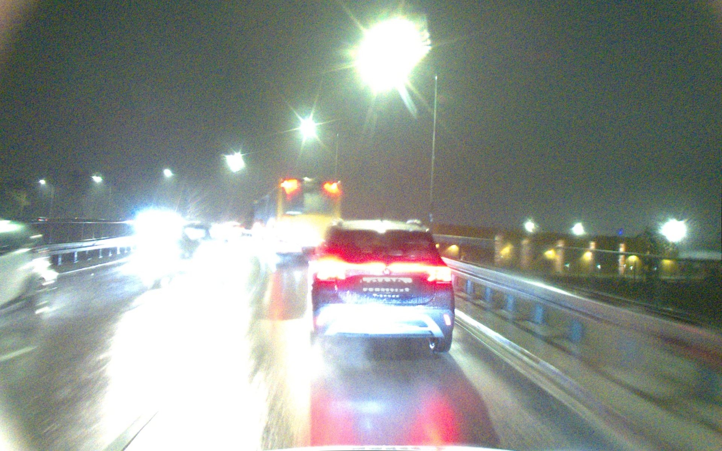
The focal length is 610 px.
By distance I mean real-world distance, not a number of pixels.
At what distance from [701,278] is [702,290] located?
191 millimetres

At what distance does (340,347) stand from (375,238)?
3.81 feet

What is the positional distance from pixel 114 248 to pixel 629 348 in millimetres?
22597

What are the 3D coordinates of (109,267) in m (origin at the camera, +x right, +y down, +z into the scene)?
(-8.25, 1.39, 19.49)

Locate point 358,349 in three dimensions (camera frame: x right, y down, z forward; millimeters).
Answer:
(-82, 1171, 5825)

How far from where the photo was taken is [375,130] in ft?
21.1

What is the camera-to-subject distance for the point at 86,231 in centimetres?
3008

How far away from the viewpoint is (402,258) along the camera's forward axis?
634 centimetres

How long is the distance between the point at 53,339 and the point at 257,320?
2.79m

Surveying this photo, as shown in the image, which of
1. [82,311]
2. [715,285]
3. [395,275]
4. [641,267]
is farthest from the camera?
[641,267]

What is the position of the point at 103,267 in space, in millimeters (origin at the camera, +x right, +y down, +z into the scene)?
(-8417, 1374, 19389)

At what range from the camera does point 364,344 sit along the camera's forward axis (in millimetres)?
6160

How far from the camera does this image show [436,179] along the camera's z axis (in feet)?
20.9

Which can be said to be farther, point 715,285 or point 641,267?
point 641,267

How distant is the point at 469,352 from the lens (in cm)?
679

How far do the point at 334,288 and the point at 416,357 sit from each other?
1158mm

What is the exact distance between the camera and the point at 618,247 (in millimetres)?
12331

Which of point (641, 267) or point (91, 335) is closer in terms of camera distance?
point (91, 335)

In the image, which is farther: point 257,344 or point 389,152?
point 257,344

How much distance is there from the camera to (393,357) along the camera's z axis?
20.6 feet

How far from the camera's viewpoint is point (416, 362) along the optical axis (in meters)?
6.39

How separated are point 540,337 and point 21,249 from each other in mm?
7479

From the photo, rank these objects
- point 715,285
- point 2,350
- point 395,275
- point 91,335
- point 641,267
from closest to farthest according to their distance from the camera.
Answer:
point 395,275, point 2,350, point 91,335, point 715,285, point 641,267
